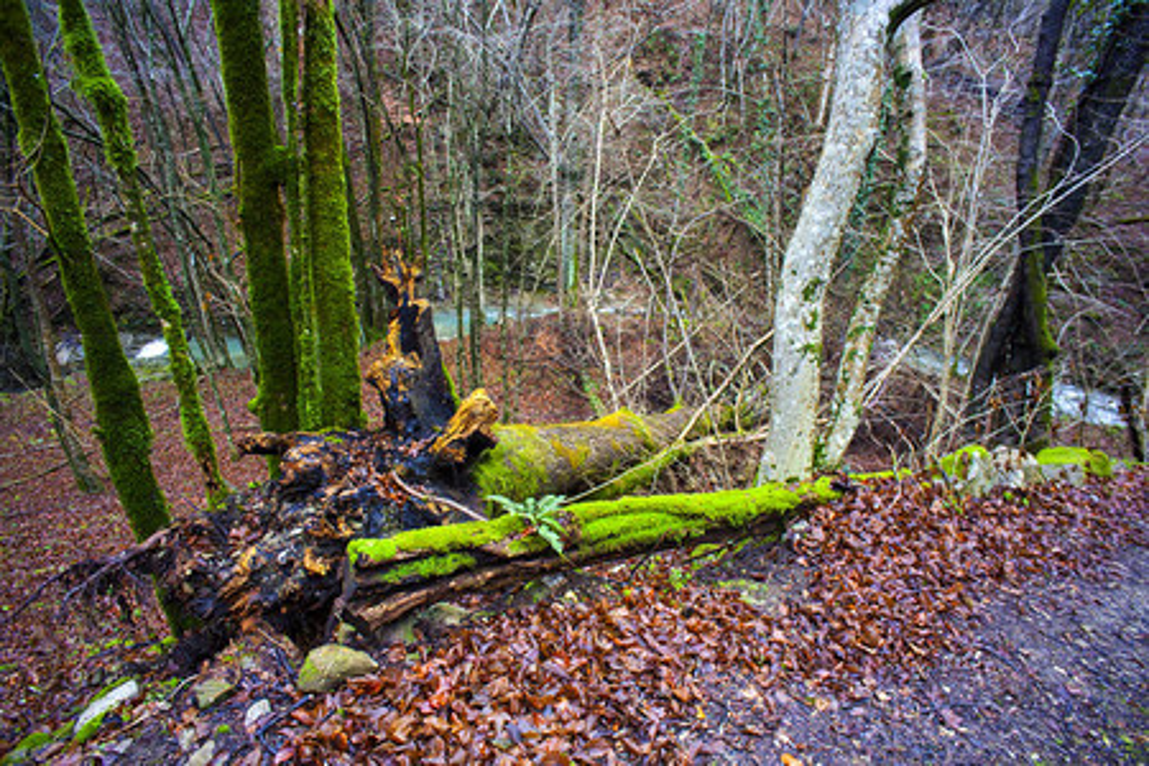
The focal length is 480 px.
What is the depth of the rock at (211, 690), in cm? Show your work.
Edges: (193, 701), (235, 683)
True span ≈ 26.9 cm
Span in pixels = √((235 − 193)² + (701 − 683)²) = 46 px
Distance from the camera = focal length × true span ÷ span in pixels = 480 × 26.9 ÷ 46 = 280.7 cm
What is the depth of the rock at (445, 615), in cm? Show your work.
Edges: (418, 617), (470, 613)
True span ≈ 36.5 cm
Span in pixels = √((470 − 418)² + (617 − 613)²) = 52 px
Distance from the camera = focal length × true span ÷ span in pixels = 480 × 36.5 ÷ 52 = 336.9 cm
